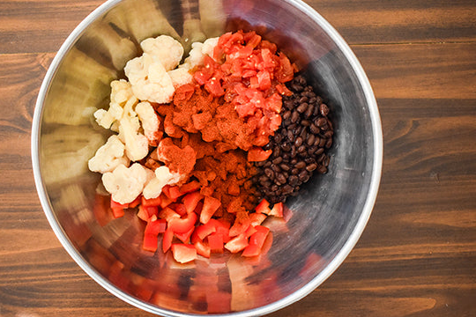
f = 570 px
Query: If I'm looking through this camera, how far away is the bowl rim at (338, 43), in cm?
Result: 45.6
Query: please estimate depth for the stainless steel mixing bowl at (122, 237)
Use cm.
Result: 49.9
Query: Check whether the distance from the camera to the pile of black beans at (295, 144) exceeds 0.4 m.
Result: Yes.
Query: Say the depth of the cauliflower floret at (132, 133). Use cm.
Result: 49.1
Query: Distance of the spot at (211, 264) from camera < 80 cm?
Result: Yes.
